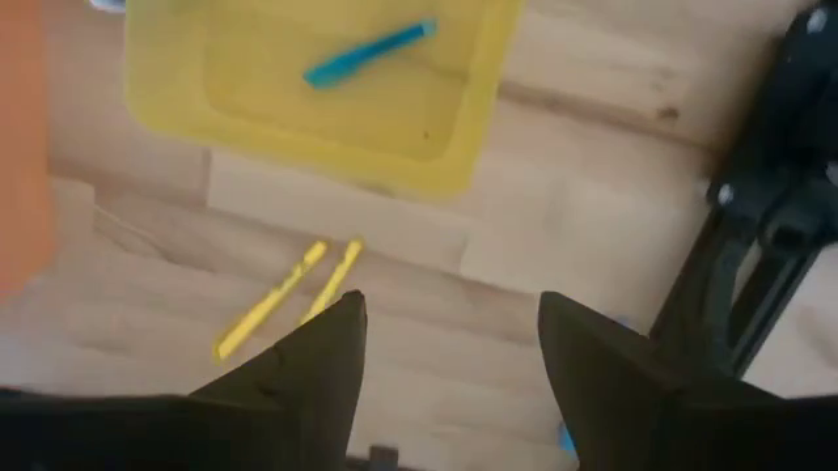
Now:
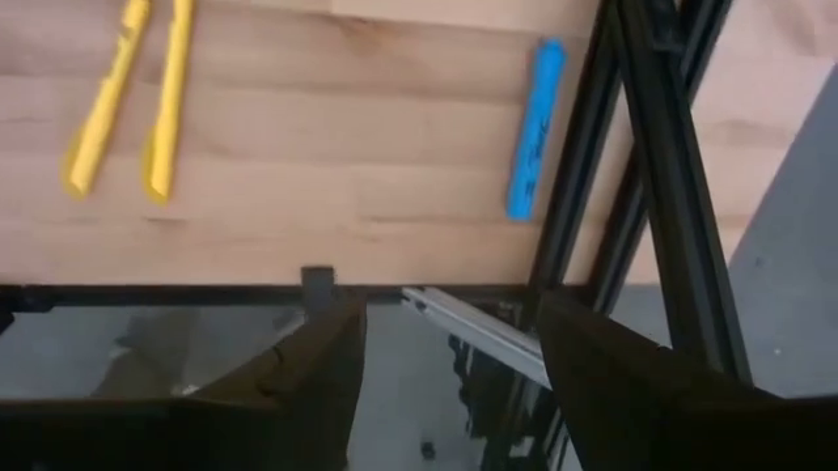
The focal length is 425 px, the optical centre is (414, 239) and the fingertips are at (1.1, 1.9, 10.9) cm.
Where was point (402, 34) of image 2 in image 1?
[511, 297]
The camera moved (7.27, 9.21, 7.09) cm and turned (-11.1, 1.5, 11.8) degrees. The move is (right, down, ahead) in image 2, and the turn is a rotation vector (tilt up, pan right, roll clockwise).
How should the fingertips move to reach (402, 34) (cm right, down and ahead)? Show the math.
In image 1: (511, 297)
Lens distortion: small
Without the rotation = (511, 297) rotated by (11.1, -1.5, -11.8) degrees = (500, 195)
Disparity in y = 195 - 34 = 161 px
Pixels from centre = 195 - 239 = -44 px
Depth = (focal length × move down - pixels from centre × move ahead) / disparity = (425 × 9.21 - (-44) × 7.09) / 161 = (3914.25 - (-311.96)) / 161 = 4226.21 / 161 = 26.2 cm
Right of the camera = (x - centre x) × depth / focal length = (402 - 414) × 26.2 / 425 = -0.7 cm
Down from the camera = (y - centre y) × depth / focal length = (34 - 239) × 26.2 / 425 = -12.6 cm
Offset = (right, down, depth) - fingertips = (-0.7, -12.6, 26.2) - (1.1, 1.9, 10.9) = (-1.8, -14.5, 15.3) cm
If I closed now, would that point be between the fingertips? no
